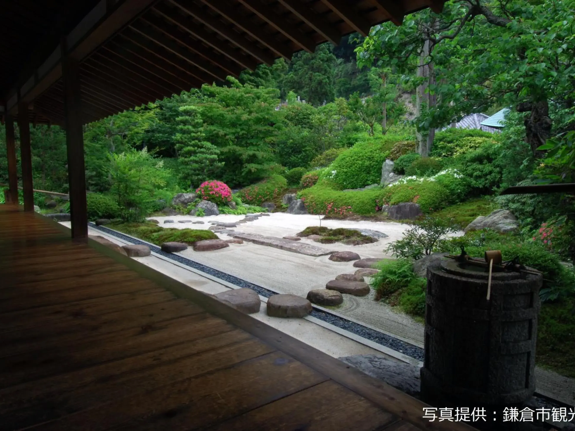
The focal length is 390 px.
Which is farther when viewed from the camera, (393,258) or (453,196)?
(453,196)

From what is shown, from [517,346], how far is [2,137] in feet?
57.2

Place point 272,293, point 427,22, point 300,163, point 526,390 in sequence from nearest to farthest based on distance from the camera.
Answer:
point 526,390 < point 272,293 < point 427,22 < point 300,163

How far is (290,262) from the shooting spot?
6.17 m

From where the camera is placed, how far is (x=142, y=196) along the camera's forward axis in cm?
1031

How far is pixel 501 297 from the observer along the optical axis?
74.7 inches

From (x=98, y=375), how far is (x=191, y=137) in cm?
1657

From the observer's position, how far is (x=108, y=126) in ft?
50.2

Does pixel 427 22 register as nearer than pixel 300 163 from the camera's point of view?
Yes

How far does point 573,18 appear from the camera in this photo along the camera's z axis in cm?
375

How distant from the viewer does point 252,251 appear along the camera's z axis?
7112 mm

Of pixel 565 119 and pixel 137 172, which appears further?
pixel 137 172

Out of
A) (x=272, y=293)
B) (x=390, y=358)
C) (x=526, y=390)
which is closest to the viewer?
(x=526, y=390)

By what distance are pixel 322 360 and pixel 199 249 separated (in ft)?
19.6

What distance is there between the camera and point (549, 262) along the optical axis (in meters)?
3.53

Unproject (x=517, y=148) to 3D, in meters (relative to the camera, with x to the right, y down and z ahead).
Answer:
(4.63, -1.34, 7.61)

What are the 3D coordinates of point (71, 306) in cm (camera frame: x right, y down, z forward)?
(-115, 49, 211)

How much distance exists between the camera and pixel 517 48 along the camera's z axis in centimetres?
450

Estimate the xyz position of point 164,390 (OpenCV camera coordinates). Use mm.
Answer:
(-397, 569, 1271)

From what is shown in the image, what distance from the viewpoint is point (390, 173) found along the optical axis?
1315 centimetres

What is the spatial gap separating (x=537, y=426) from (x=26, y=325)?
8.79ft

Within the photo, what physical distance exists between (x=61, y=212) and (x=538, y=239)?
40.4ft

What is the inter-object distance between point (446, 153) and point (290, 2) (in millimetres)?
12149
